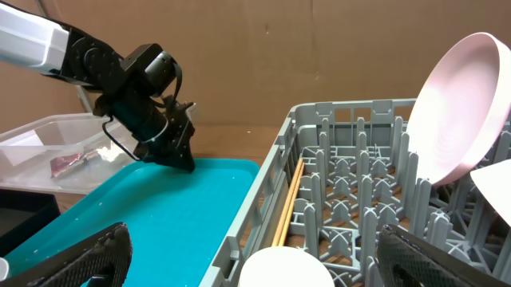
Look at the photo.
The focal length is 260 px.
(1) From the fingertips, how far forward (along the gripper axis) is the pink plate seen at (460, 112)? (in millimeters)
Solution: The pink plate seen at (460, 112): 223 mm.
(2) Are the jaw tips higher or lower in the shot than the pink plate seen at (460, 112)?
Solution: In the shot, the jaw tips appear lower than the pink plate seen at (460, 112).
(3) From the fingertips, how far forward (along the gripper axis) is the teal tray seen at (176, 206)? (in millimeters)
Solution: The teal tray seen at (176, 206): 266 mm.
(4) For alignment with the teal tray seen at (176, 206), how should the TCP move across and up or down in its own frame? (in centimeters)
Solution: The alignment correction needed for the teal tray seen at (176, 206) in gripper coordinates is 12.6 cm to the left and 19.8 cm down.
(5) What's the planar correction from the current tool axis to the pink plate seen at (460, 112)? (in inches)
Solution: The gripper should go 9.6 in to the right and 0.9 in down.
